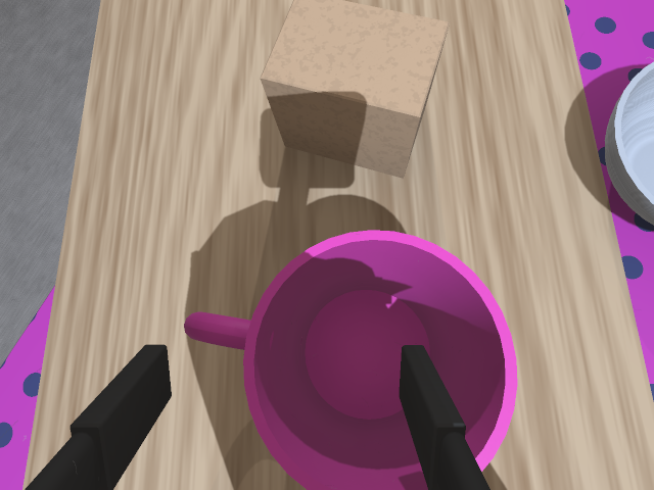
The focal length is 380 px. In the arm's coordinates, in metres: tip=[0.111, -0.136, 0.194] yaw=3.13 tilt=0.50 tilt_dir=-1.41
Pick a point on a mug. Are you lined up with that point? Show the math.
Mug: at (356, 354)
Where the gripper would land: (320, 357)
Offset right in the picture ≈ 0.020 m
Offset up in the picture ≈ 0.002 m
Picture right, in the arm's axes = (cos(yaw), sin(yaw)) = (cos(3.13), sin(3.13)) = (-1.000, 0.012)
Picture up, in the arm's axes = (-sin(yaw), cos(yaw)) = (-0.012, -1.000)
Move = offset right × picture right + offset up × picture up = 0.020 × (-1.000, 0.012) + 0.002 × (-0.012, -1.000) = (-0.020, -0.002) m
New position = tip + move = (0.111, -0.136) + (-0.020, -0.002) = (0.091, -0.138) m
Length of the move = √((-0.020)² + (-0.002)²) = 0.02010 m
Lined up (within 0.02 m)? 0.02010 ≥ 0.02, so no
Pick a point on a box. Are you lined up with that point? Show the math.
Box: at (353, 81)
Where the gripper would land: (320, 357)
Offset right in the picture ≈ 0.020 m
Offset up in the picture ≈ 0.125 m
Picture right, in the arm's axes = (cos(yaw), sin(yaw)) = (cos(3.13), sin(3.13)) = (-1.000, 0.012)
Picture up, in the arm's axes = (-sin(yaw), cos(yaw)) = (-0.012, -1.000)
Move = offset right × picture right + offset up × picture up = 0.020 × (-1.000, 0.012) + 0.125 × (-0.012, -1.000) = (-0.022, -0.125) m
New position = tip + move = (0.111, -0.136) + (-0.022, -0.125) = (0.089, -0.261) m
Length of the move = √((-0.022)² + (-0.125)²) = 0.127 m
Lined up (within 0.02 m)? 0.127 ≥ 0.02, so no
